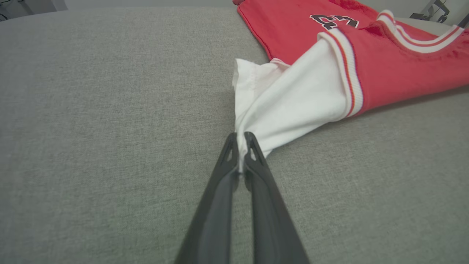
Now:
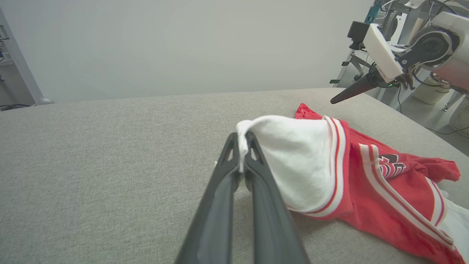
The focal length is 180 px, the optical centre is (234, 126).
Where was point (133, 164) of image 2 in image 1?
[212, 88]
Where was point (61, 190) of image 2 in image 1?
[118, 118]
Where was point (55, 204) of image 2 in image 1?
[114, 137]
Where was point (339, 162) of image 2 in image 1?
moved
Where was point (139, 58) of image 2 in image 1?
out of view
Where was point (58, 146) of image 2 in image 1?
[101, 57]
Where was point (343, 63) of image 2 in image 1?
out of view
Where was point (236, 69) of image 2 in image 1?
out of view
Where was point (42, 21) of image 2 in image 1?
out of view
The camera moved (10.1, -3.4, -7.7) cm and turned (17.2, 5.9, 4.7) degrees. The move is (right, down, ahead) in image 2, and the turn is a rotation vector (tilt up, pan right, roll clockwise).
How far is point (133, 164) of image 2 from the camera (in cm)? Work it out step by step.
Same point in image 1: (212, 88)
Lens distortion: small
Without the rotation = (212, 88) rotated by (-17.2, -5.9, -4.7) degrees = (192, 145)
Parallax in x = 192 - 133 = 59 px
Pixels from centre = 192 - 234 = -42 px
Depth = (focal length · move right - pixels from centre · move ahead) / parallax = (180 · 10.1 - (-42) · (-7.7)) / 59 = (1818 - 323.4) / 59 = 1494.6 / 59 = 25.3 cm
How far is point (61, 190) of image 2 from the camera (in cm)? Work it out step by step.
Same point in image 1: (118, 118)
Lens distortion: too large to triangulate
Depth ≈ 20.2 cm
